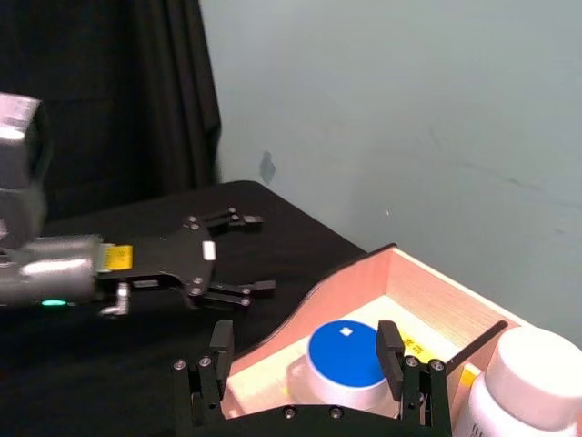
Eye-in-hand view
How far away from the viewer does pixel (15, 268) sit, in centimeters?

Roughly 27 centimeters.

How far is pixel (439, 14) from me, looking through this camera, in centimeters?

Somewhere near 37 centimeters.

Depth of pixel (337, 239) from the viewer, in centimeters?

61 centimeters or so.

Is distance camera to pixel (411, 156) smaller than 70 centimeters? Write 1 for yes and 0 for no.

1

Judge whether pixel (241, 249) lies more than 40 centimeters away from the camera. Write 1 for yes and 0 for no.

1

